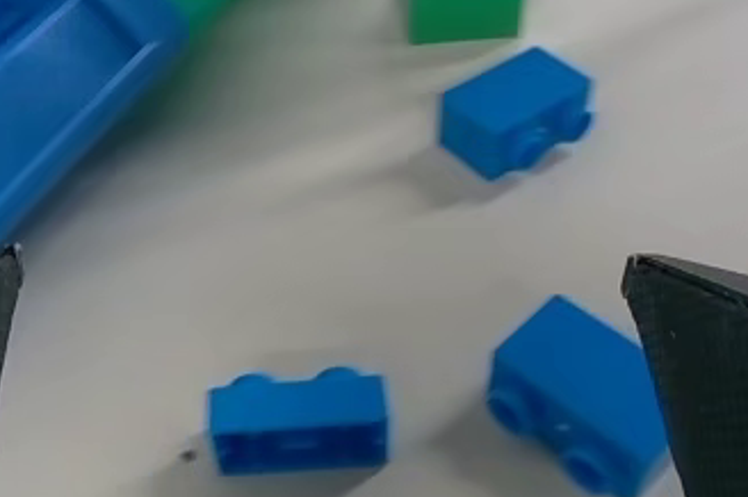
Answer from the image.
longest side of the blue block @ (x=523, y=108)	4 cm
